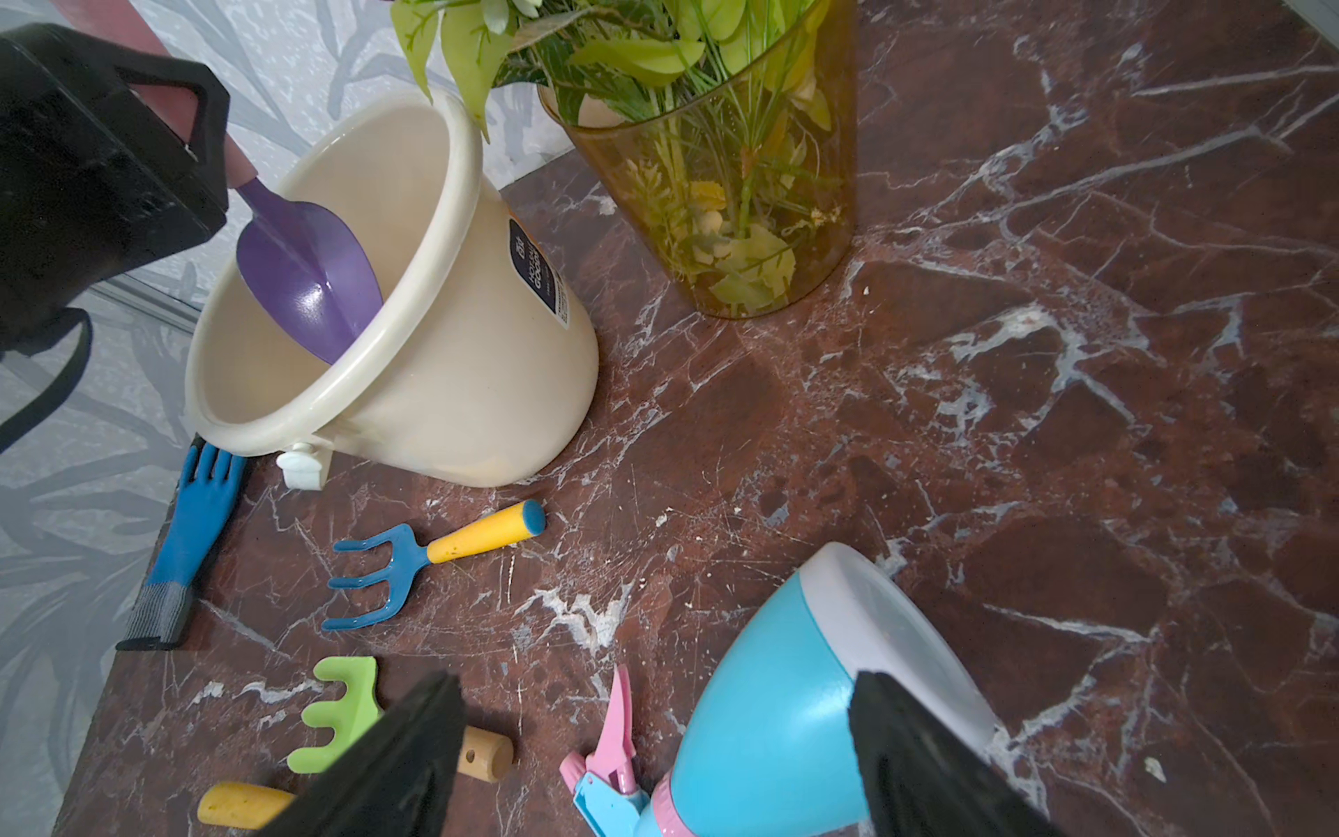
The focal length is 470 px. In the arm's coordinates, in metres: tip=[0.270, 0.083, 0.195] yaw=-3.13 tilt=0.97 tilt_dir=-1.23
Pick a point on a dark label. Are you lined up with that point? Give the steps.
Dark label: pixel (546, 283)
Where the gripper would land, going straight down: (776, 674)
Error right in the picture ≈ -0.122 m
Error up in the picture ≈ 0.207 m
Picture right, in the arm's axes = (cos(yaw), sin(yaw)) = (cos(-3.13), sin(-3.13)) = (-1.000, -0.012)
Picture up, in the arm's axes = (-sin(yaw), cos(yaw)) = (0.012, -1.000)
Move = error right · picture right + error up · picture up = -0.122 · (-1.000, -0.012) + 0.207 · (0.012, -1.000) = (0.124, -0.206) m
Goal = tip + move = (0.270, 0.083) + (0.124, -0.206) = (0.394, -0.123) m
Length of the move = √(0.124² + (-0.206)²) = 0.240 m
Lined up (within 0.02 m)? 0.240 ≥ 0.02, so no
